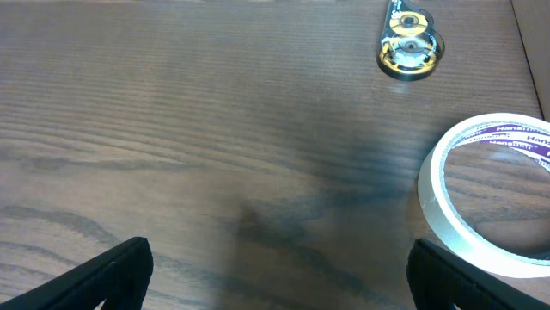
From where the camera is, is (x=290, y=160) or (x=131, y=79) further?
(x=131, y=79)

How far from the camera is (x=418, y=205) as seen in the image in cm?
17.3

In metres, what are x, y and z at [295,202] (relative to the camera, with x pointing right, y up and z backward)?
(0.011, -0.031, -0.184)

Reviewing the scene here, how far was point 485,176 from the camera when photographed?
0.175 m

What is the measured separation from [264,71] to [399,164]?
130 millimetres

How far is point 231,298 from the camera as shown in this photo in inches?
6.46

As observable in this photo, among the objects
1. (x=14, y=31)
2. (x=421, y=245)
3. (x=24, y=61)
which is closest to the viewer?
(x=421, y=245)

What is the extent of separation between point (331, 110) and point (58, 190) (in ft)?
0.713

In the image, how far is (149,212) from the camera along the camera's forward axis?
0.195 m

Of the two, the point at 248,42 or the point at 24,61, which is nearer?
the point at 248,42

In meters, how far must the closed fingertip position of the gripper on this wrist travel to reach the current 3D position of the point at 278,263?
0.081

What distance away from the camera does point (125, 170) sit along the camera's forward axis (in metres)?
0.213

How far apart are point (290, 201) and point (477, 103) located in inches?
5.96

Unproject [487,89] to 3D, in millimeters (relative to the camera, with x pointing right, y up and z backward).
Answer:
(153, 48, -202)

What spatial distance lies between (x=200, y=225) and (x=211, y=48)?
162mm

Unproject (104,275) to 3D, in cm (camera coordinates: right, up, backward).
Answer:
(-4.6, -3.2, -7.3)

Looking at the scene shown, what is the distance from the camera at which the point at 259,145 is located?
20.6 cm

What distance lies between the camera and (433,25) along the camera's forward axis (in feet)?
0.716

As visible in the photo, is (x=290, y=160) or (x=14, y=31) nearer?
(x=290, y=160)

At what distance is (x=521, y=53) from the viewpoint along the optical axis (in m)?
0.211

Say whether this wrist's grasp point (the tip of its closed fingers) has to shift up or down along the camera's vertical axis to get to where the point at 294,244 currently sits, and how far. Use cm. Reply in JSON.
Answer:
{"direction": "down", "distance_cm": 2.2}

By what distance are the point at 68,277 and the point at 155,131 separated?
17.3 cm

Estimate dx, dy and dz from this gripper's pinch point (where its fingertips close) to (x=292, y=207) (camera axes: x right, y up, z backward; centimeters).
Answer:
(1.1, -0.1, -8.8)

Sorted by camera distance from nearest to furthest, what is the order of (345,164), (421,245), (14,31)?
(421,245) → (345,164) → (14,31)

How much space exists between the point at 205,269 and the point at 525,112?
0.782 ft

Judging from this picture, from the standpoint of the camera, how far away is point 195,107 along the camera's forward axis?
0.754 feet

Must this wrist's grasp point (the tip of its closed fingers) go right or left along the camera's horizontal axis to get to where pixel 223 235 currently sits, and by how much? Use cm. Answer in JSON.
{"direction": "left", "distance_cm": 3.5}
